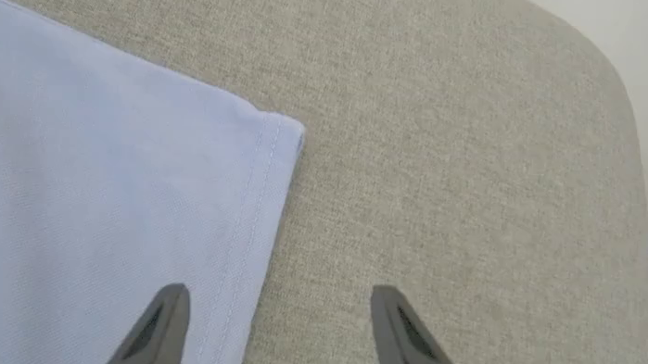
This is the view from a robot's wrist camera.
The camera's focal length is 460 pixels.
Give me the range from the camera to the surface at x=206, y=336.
160 millimeters
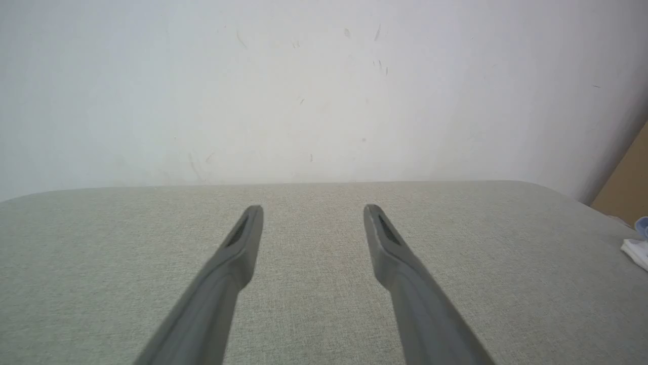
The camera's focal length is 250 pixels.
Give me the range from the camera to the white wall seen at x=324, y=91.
520 millimeters
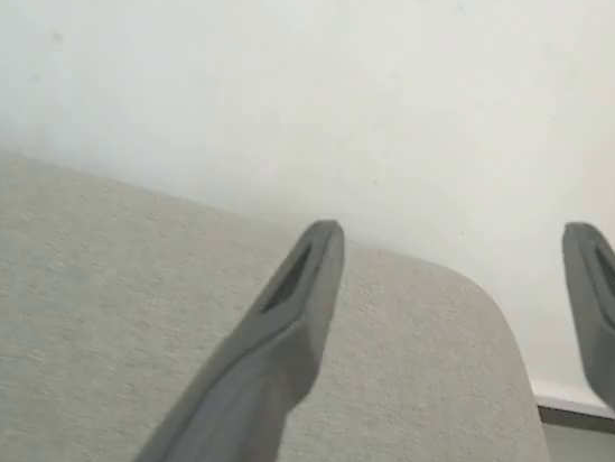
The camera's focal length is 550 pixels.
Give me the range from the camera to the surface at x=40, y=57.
562 millimeters
